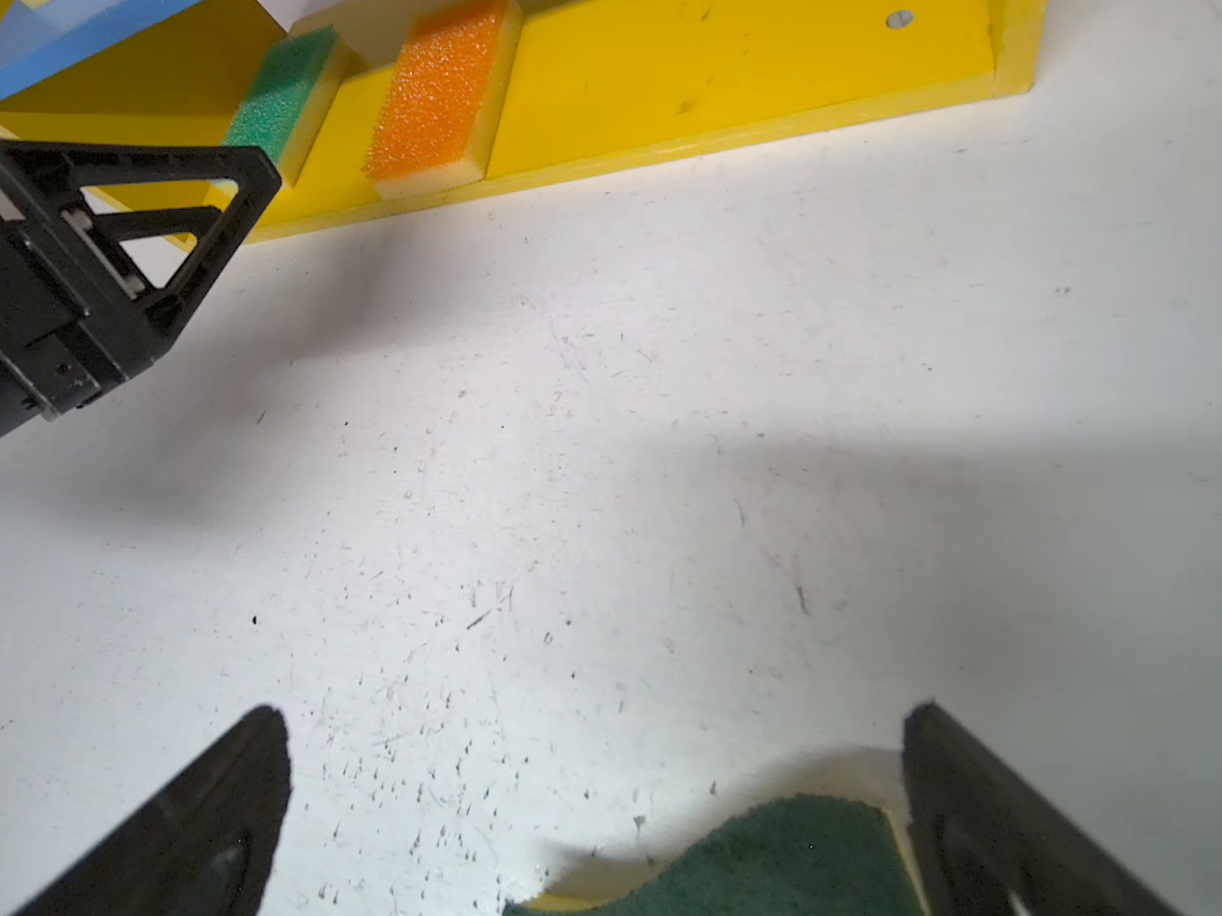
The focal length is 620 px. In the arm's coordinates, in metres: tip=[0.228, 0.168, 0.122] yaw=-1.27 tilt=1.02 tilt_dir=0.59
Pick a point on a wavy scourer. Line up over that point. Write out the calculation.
Wavy scourer: at (748, 872)
Spot straight below the gripper: (750, 735)
Error right in the image ≈ 0.001 m
Error up in the image ≈ -0.028 m
Image right, in the arm's axes = (cos(yaw), sin(yaw)) = (cos(-1.27), sin(-1.27)) = (0.296, -0.955)
Image up, in the arm's axes = (-sin(yaw), cos(yaw)) = (0.955, 0.296)
Move = error right · image right + error up · image up = 0.001 · (0.296, -0.955) + (-0.028) · (0.955, 0.296) = (-0.026, -0.009) m
Goal = tip + move = (0.228, 0.168) + (-0.026, -0.009) = (0.202, 0.159) m
Distance to move = √((-0.026)² + (-0.009)²) = 0.028 m
Lined up to begin with (within 0.02 m)? 0.028 ≥ 0.02, so no
